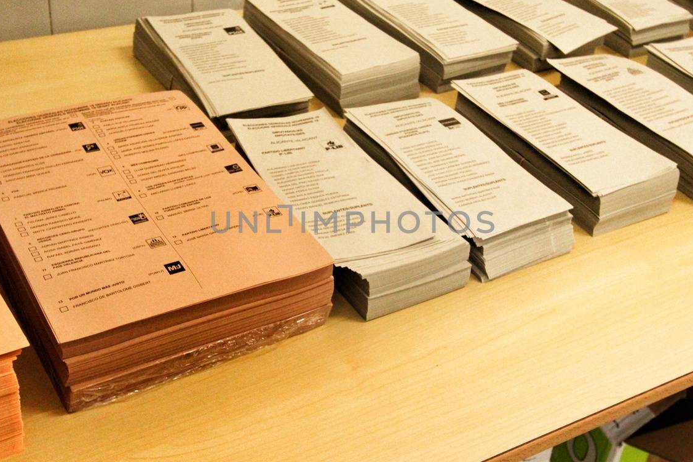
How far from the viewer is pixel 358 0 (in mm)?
1451

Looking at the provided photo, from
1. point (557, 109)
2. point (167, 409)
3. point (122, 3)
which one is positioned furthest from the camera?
point (122, 3)

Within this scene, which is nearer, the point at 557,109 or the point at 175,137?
the point at 175,137

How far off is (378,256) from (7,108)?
0.63m

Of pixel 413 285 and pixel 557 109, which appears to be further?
pixel 557 109

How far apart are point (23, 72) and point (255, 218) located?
0.61m

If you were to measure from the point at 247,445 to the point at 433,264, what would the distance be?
1.00 feet

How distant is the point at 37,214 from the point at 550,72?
97 centimetres

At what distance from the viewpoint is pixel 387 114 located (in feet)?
3.83

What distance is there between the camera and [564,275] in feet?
3.42

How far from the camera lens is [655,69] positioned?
146 cm

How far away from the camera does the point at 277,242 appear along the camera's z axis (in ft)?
2.87

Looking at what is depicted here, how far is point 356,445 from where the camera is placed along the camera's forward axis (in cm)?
80

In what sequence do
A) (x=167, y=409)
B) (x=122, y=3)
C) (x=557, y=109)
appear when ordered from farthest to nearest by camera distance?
(x=122, y=3) → (x=557, y=109) → (x=167, y=409)

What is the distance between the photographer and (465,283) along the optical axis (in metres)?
1.00

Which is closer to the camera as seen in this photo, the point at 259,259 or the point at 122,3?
the point at 259,259

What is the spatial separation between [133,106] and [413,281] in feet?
1.38

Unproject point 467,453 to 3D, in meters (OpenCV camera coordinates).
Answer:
(0.12, 0.22, 0.80)

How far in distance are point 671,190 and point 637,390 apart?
39 centimetres

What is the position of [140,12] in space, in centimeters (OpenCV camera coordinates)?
(-38, -41, 153)

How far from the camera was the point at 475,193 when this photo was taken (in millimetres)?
1040

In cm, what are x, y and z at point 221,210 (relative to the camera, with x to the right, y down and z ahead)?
(-14, -2, 90)

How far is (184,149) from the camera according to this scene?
3.23 ft
